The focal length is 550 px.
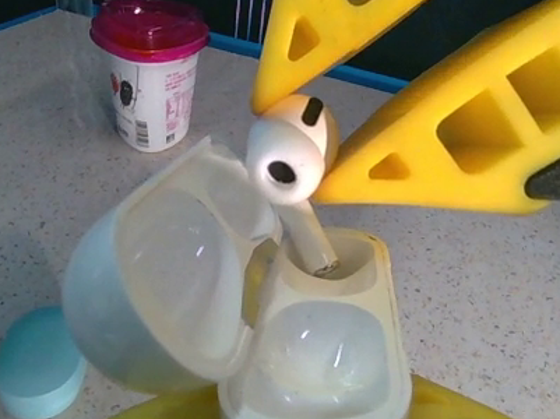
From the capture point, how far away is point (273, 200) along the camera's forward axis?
0.08m

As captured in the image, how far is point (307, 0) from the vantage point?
0.08 metres

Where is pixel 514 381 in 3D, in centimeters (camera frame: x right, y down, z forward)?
(14.3, 10.5, 32.2)

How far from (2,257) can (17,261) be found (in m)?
0.01

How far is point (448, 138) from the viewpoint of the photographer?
95 millimetres

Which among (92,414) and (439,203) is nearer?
(439,203)

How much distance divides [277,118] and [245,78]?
0.57 metres

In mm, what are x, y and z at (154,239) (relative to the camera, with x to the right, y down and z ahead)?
(-14, 3, 61)

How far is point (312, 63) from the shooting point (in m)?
0.08

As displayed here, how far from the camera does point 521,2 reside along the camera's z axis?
62.5 cm

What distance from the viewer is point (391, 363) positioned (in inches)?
2.48

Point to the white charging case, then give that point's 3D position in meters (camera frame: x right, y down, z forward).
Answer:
(312, 412), at (0.003, 0.020, 0.055)

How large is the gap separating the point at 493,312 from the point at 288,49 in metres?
0.34

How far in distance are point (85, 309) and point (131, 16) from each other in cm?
43.1

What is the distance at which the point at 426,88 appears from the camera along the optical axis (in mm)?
85

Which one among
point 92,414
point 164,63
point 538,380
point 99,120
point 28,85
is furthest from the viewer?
point 28,85

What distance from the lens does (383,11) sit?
77 millimetres

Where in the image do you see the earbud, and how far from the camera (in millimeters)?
(288,152), 81 millimeters

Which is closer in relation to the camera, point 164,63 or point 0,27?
point 164,63
